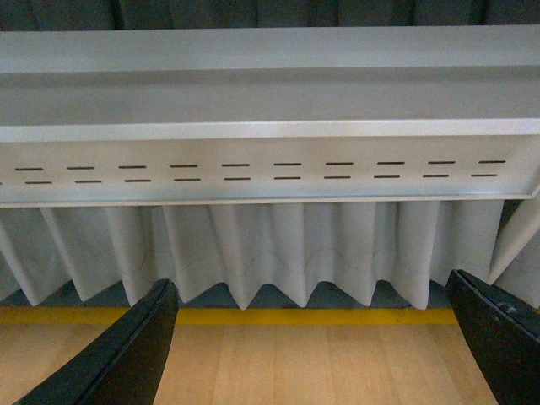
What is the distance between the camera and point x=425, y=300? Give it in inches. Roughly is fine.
Maybe 26 in.
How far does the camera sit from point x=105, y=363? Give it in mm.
About 66 mm from the camera.
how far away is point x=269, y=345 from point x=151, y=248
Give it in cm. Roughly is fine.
Best guess: 34 cm.
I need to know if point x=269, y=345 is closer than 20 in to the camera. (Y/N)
N.
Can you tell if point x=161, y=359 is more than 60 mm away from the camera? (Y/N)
Y.
